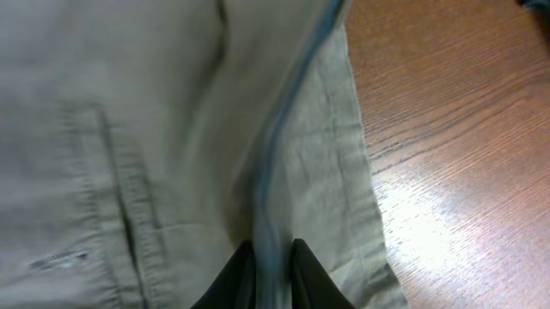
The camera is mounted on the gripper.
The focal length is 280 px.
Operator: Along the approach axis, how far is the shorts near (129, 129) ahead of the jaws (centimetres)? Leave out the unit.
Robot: 7.8
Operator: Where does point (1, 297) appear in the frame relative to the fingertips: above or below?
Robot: below
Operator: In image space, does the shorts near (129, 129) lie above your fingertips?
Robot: yes
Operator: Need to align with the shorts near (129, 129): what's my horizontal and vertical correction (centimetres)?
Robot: left 8.3, up 1.6
